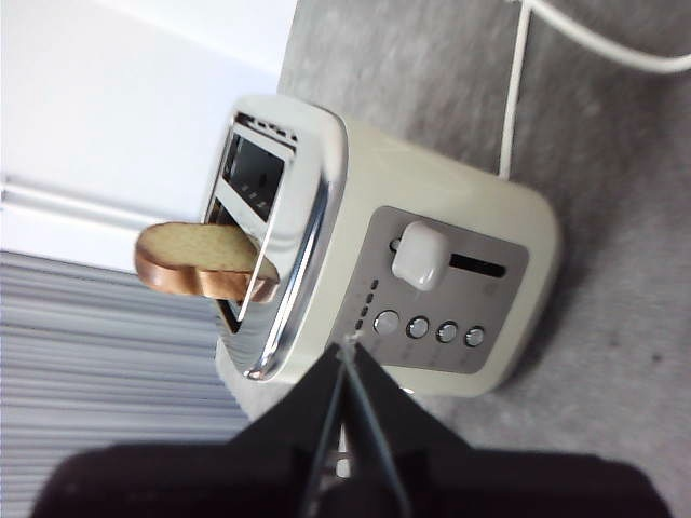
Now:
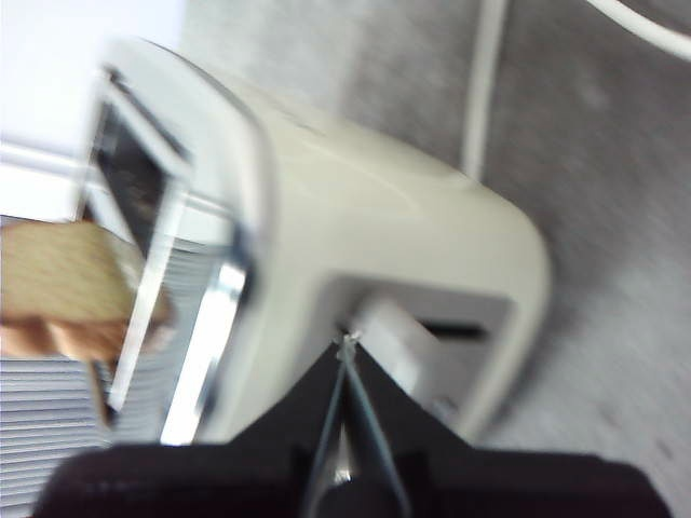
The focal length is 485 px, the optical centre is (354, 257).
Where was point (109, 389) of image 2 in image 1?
[237, 312]
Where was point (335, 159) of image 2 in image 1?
[386, 137]
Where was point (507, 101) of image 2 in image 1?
[529, 120]
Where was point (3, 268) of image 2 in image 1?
[169, 239]
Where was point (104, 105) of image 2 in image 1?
[234, 138]
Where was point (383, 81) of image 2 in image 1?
[436, 121]
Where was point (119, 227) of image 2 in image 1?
[244, 211]
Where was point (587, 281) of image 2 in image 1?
[593, 242]
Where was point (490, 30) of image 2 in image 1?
[514, 71]
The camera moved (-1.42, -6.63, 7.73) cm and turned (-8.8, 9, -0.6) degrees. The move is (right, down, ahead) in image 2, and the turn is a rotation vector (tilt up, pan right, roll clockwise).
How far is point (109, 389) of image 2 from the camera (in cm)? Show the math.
Same point in image 1: (237, 312)
Lens distortion: small
Corrected for the turn = (237, 312) rotated by (8.8, -9, 0.6) degrees = (153, 236)
Disparity in y = 236 - 389 = -153 px
Pixels from centre = 236 - 257 = -21 px
Depth = (focal length · move down - pixels from centre · move ahead) / disparity = (485 · (-6.63) - (-21) · 7.73) / (-153) = (-3215.55 - (-162.33)) / (-153) = -3053.22 / (-153) = 20.0 cm
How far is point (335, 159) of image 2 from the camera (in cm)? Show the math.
Same point in image 1: (386, 137)
Lens distortion: small
Corrected for the turn = (386, 137) rotated by (8.8, -9, 0.6) degrees = (311, 54)
Disparity in y = 54 - 159 = -105 px
Pixels from centre = 54 - 257 = -203 px
Depth = (focal length · move down - pixels from centre · move ahead) / disparity = (485 · (-6.63) - (-203) · 7.73) / (-105) = (-3215.55 - (-1569.19)) / (-105) = -1646.36 / (-105) = 15.7 cm
